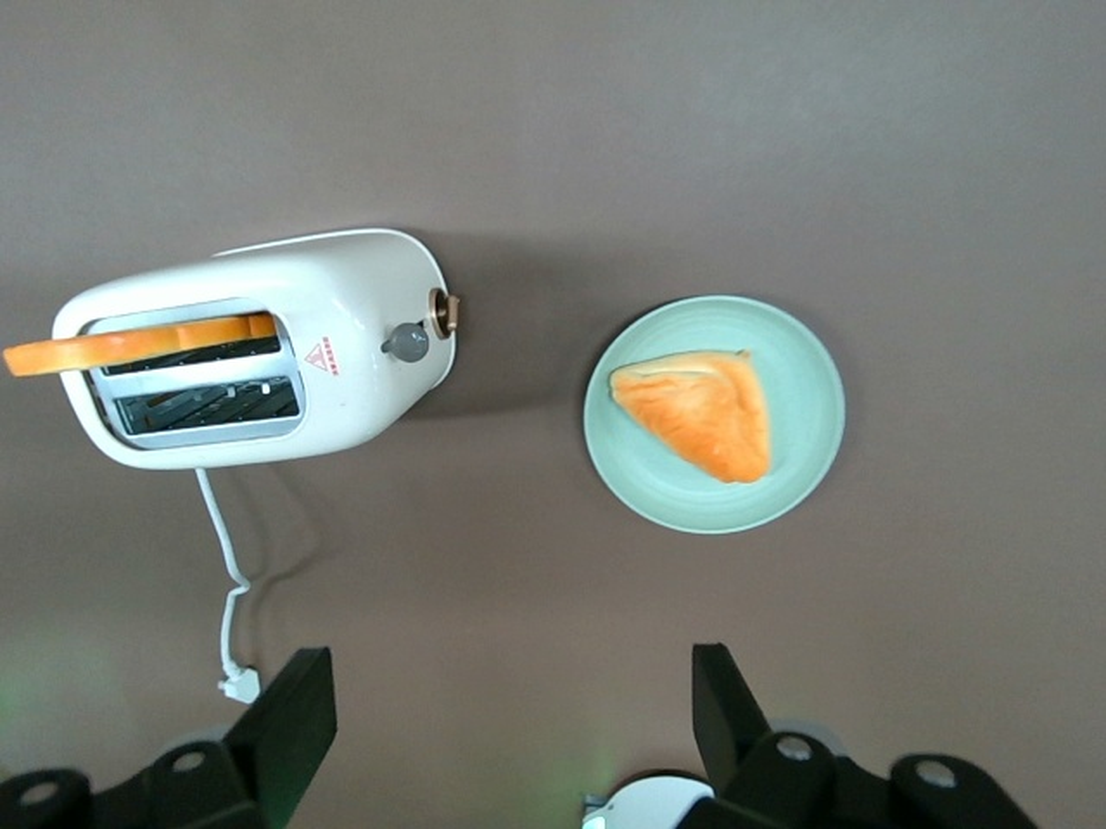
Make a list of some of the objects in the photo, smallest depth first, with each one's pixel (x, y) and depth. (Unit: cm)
1. bread slice: [127, 346]; 33.8 cm
2. white toaster: [365, 320]; 39.7 cm
3. bread slice: [707, 406]; 50.6 cm
4. light green plate: [802, 384]; 51.9 cm

